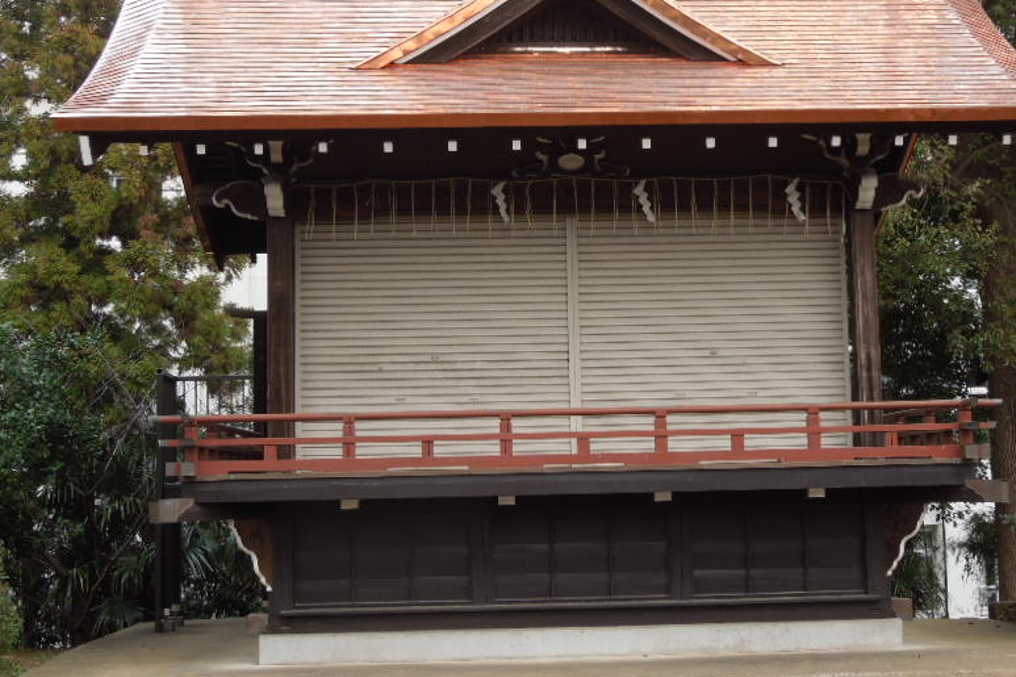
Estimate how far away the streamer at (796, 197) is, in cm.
1458.4
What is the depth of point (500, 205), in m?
14.37
